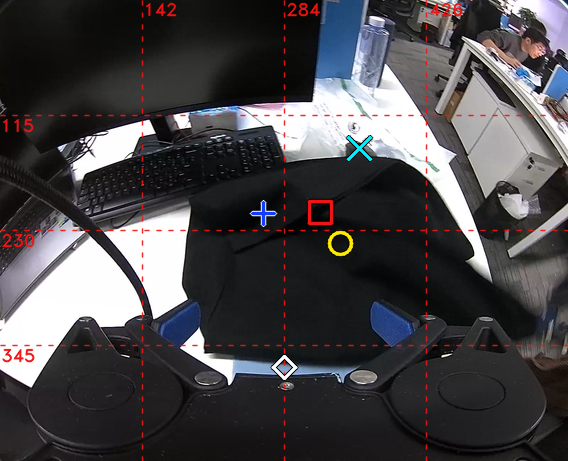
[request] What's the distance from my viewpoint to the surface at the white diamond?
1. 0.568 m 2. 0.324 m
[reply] 2
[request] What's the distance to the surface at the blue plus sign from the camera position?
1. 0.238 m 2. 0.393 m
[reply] 2
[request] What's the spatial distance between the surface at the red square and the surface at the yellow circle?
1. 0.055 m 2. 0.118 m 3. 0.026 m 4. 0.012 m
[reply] 1
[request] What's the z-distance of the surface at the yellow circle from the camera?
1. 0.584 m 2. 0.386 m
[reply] 2
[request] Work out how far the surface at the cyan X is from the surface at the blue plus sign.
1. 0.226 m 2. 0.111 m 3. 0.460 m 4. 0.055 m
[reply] 1
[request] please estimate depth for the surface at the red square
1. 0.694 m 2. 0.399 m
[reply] 2
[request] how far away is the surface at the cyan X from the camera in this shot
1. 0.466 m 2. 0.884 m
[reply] 1
